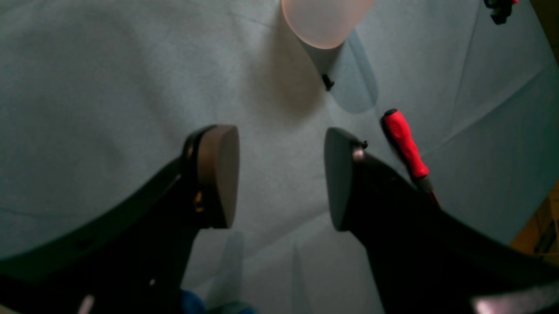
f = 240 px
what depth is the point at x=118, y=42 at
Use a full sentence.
Looking through the camera, the point at x=118, y=42 is about 18.3 centimetres away.

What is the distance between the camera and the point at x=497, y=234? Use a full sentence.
Seen from the camera, the point at x=497, y=234 lies at a depth of 32.8 centimetres.

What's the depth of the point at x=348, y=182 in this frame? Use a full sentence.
From the lens, the point at x=348, y=182 is about 8.6 centimetres away.

